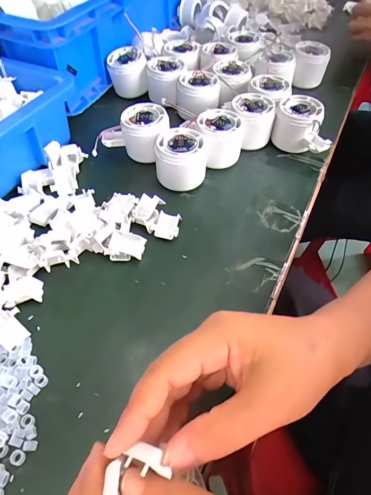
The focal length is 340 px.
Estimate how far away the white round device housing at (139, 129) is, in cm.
42.3
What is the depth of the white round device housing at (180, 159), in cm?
39.3
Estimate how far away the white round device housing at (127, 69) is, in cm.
50.8
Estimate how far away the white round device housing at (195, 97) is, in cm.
47.6
